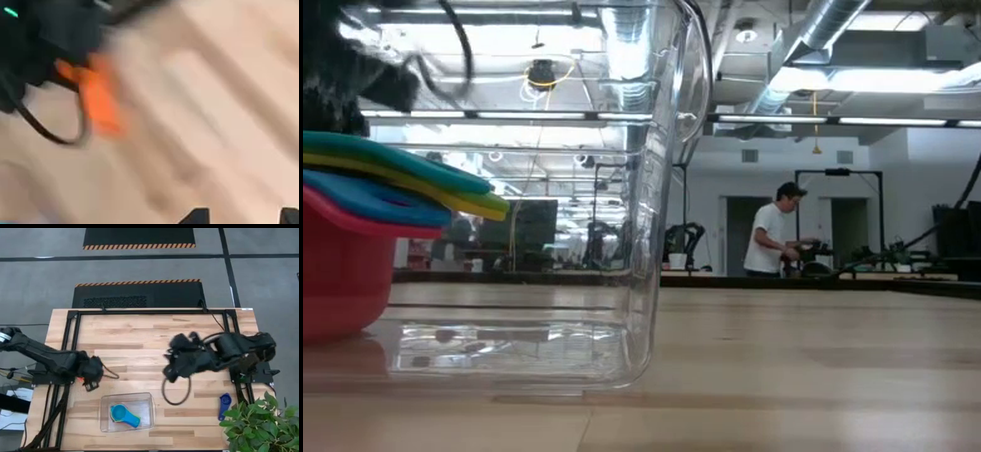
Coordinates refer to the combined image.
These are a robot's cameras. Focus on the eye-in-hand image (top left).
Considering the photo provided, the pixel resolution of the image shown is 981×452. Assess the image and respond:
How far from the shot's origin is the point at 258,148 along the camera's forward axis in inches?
20.28

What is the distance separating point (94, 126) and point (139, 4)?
22.5cm

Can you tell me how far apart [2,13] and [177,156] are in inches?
11.11

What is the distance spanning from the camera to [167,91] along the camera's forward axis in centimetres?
59.6

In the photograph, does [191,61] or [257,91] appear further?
[191,61]

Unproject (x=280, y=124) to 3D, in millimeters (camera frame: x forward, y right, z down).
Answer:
(527, 173, 15)

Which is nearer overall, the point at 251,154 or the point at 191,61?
the point at 251,154

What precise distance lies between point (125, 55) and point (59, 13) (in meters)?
0.254

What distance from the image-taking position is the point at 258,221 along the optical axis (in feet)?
1.518

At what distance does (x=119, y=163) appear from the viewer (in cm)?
54.9

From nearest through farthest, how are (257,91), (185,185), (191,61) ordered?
(185,185), (257,91), (191,61)

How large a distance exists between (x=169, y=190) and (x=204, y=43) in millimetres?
239

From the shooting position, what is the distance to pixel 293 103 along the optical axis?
53.9 cm

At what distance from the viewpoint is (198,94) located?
0.580 metres

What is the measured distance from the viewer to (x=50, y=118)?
2.016 feet

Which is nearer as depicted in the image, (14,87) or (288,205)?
(14,87)

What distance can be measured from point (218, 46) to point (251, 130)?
153 millimetres

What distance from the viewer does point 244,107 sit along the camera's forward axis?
0.552m

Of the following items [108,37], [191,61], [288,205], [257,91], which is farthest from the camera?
[108,37]

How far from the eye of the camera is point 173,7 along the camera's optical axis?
0.683m

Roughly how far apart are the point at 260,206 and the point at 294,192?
0.045m

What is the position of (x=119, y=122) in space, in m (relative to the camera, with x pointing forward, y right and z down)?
(0.580, -0.040, 0.016)

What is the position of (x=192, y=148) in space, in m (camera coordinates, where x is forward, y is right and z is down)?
(0.537, 0.058, 0.048)
